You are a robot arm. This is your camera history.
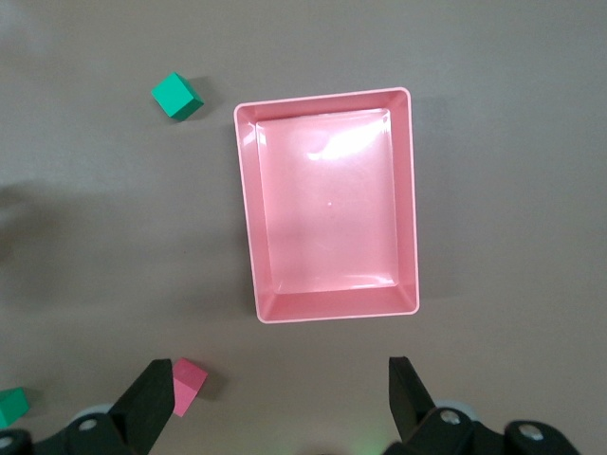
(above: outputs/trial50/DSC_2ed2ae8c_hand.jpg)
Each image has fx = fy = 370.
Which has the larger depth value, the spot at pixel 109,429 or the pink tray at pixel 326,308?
The pink tray at pixel 326,308
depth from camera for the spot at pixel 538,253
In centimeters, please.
61.0 cm
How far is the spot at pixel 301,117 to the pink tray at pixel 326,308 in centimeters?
30.9 cm
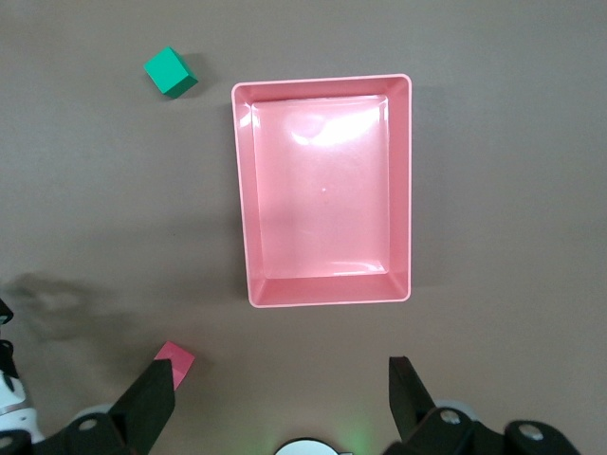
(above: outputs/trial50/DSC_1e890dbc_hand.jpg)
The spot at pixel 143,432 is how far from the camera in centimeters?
12.2 cm
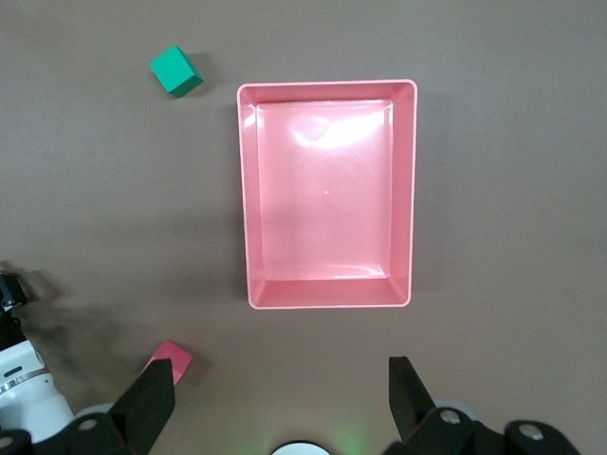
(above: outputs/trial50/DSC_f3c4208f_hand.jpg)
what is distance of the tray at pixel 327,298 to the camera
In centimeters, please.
56.9 cm
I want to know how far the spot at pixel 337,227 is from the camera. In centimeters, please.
62.3 cm
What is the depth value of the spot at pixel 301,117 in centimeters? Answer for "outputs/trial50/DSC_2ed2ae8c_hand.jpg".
59.4 cm
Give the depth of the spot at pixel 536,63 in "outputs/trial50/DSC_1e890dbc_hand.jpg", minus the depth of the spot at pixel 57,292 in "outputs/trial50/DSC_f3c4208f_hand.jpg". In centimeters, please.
-9.3 cm
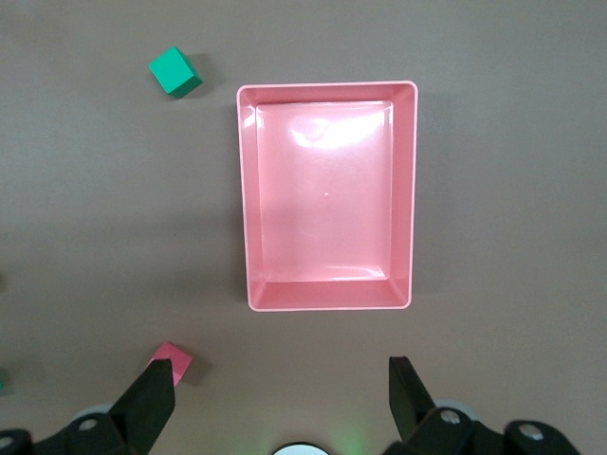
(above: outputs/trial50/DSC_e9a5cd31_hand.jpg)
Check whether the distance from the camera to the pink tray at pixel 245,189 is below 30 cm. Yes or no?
No
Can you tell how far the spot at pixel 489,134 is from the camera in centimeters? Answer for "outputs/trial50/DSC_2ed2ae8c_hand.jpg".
58.3 cm
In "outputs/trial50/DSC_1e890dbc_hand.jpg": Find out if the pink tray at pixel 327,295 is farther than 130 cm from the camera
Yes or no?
No
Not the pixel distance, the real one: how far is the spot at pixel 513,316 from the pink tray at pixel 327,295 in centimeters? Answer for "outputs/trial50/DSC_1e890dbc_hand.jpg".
35.3 cm
